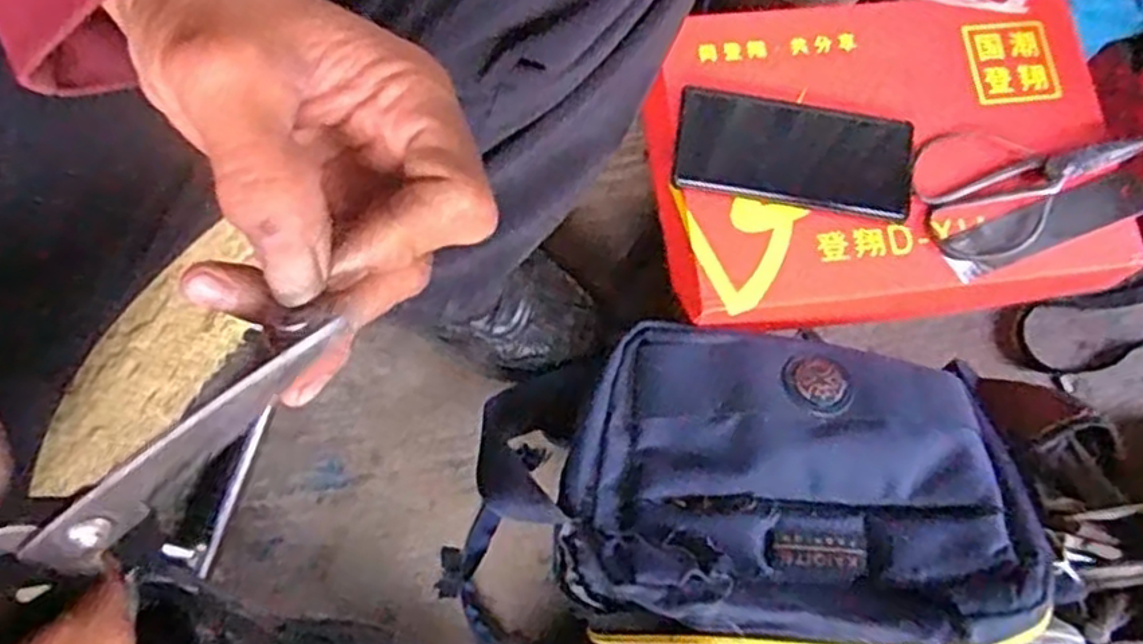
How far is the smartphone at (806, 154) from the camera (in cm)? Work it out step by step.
Edges: (676, 134), (912, 174)
Physical span across the view ≈ 16.2 cm
Apparent span = √((912 − 676)² + (174 − 134)²) = 239 px
Focal length ≈ 880 px
Distance = focal length × physical span / apparent span = 880 × 16.2 / 239 = 59.6 cm
